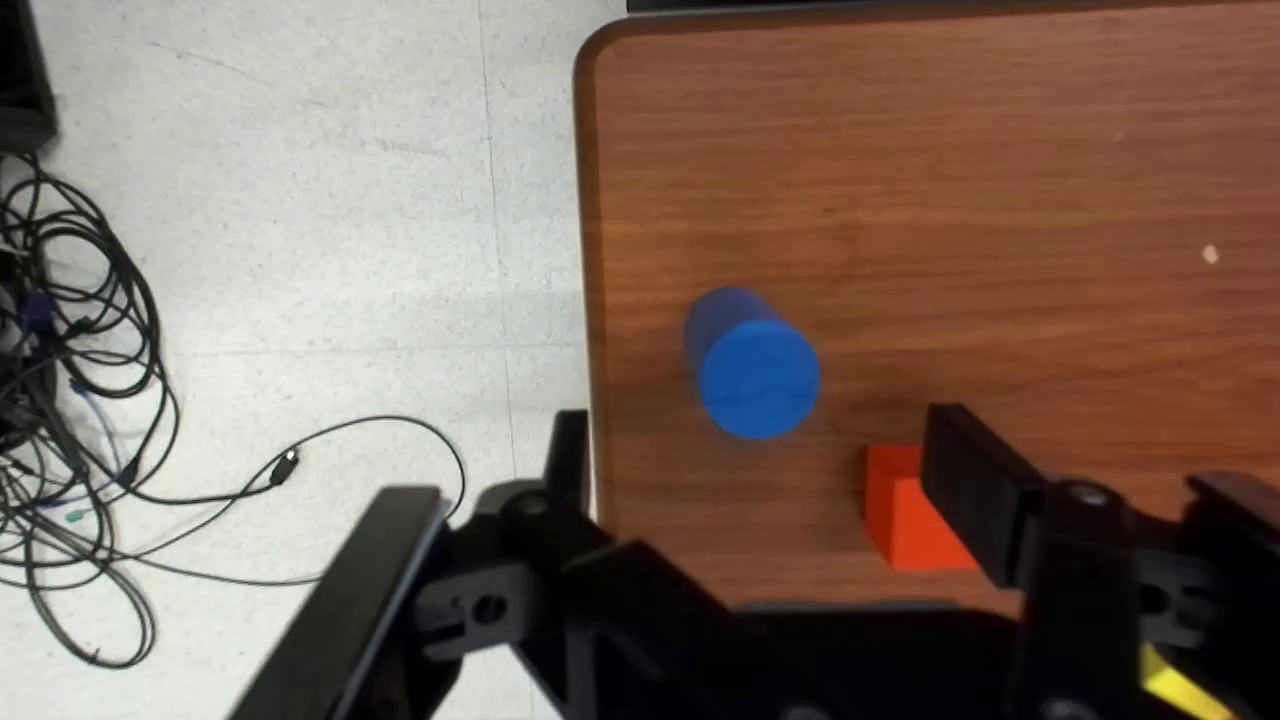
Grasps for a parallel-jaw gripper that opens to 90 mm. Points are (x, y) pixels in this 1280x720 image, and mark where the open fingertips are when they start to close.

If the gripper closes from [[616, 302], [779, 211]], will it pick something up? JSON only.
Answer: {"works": false, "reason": "slips"}

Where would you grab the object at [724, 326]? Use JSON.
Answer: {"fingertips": [[665, 392], [827, 311]]}

